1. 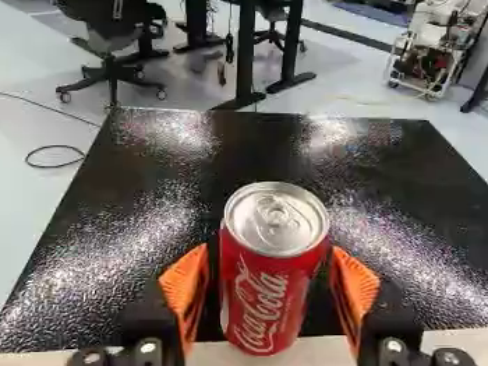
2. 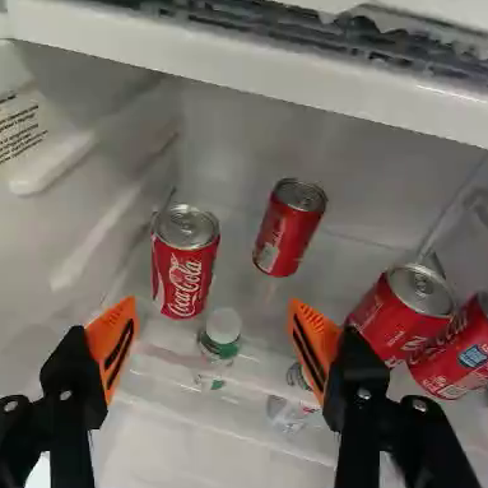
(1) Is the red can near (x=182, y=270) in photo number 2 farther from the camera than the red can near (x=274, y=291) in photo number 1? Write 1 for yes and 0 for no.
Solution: 1
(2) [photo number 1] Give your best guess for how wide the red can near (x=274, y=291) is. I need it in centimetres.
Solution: 5.2
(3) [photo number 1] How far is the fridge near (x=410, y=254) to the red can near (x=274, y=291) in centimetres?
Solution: 18.3
